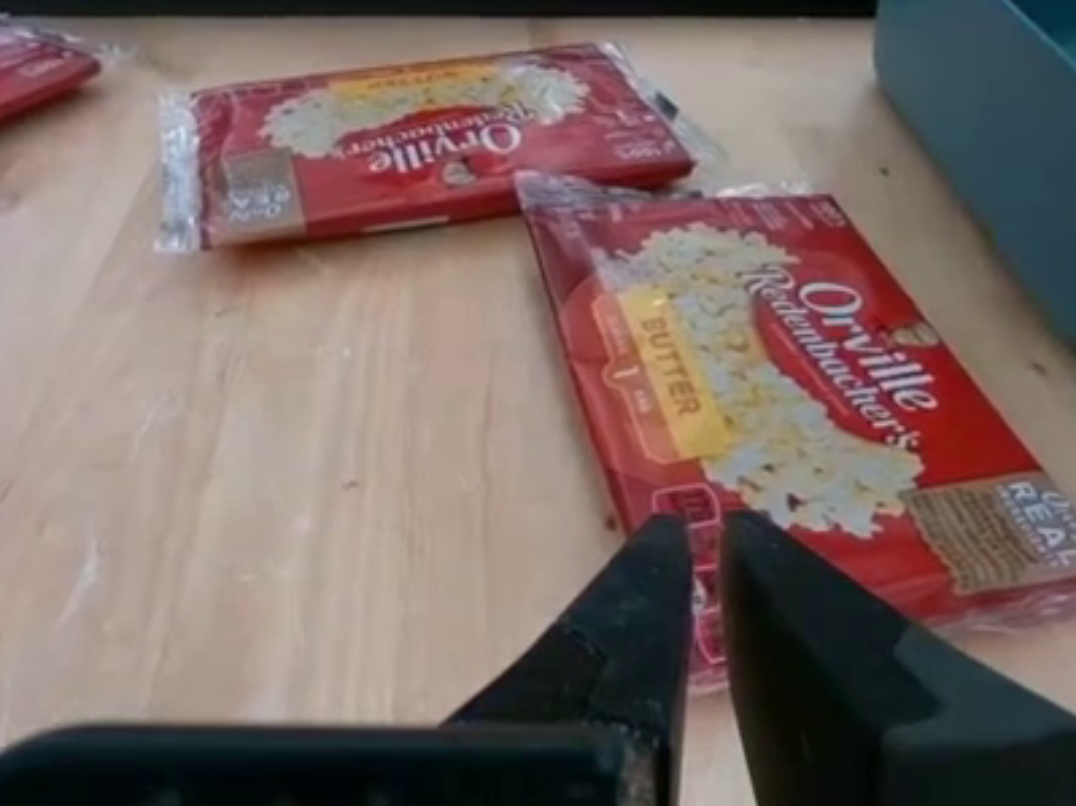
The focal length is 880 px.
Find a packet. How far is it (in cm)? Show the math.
Position in the image: (373, 149)
Edge pixels: (165, 174), (674, 114)
Size in the image = √((674 − 165)² + (174 − 114)²) = 513 px
Actual size ≈ 17.4 cm
Depth = focal length × actual size ÷ size in the image = 880 × 17.4 ÷ 513 = 29.8 cm
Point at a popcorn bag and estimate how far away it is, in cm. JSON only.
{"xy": [780, 394], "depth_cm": 21.2}
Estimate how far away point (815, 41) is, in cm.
40.7
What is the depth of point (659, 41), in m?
0.396
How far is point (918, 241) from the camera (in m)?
0.292
